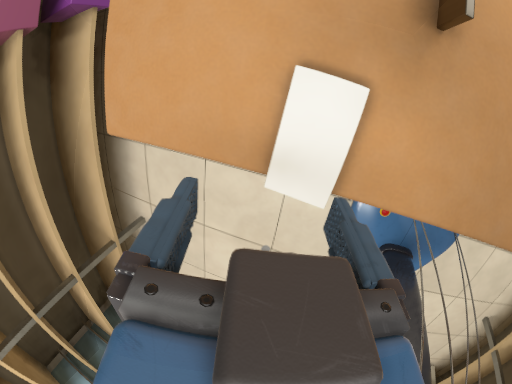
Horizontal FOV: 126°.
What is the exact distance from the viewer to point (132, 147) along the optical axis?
1512 millimetres

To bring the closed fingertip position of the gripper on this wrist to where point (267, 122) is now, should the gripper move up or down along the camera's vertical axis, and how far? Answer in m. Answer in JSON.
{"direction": "up", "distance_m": 0.090}

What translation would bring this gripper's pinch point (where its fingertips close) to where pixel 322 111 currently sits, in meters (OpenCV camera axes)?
(0.063, -0.092, 0.065)

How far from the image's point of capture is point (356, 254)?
105mm

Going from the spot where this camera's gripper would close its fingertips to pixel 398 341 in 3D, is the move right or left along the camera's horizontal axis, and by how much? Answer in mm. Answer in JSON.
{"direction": "right", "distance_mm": 39}

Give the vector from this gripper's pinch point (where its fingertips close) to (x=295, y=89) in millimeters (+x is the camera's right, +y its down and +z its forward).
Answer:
(35, -115, 64)

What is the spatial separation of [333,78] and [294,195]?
0.14 metres

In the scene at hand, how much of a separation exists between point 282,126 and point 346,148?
7.3 cm

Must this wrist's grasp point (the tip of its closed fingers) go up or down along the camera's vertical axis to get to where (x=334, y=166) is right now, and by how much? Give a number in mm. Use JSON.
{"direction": "up", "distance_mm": 37}

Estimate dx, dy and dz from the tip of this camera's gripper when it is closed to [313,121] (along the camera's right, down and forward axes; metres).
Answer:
(0.054, -0.083, 0.073)

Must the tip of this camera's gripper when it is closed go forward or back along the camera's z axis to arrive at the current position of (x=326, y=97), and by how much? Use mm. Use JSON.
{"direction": "forward", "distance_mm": 57}

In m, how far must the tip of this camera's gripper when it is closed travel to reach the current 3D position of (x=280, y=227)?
1.25

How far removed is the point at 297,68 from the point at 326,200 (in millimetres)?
152

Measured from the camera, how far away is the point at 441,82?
173mm

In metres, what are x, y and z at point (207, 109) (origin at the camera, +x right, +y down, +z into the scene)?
(-0.062, -0.106, 0.281)

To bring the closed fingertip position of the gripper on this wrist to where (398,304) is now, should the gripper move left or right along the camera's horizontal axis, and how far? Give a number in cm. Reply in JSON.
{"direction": "right", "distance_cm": 4.6}

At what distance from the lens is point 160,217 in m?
0.11

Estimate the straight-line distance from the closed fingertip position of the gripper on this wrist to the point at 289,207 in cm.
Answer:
116.0

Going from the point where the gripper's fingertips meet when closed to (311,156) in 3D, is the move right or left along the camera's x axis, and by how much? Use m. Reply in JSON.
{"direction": "right", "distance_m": 0.055}

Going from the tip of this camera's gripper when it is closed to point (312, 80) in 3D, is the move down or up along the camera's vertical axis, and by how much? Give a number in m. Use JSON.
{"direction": "up", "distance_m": 0.122}
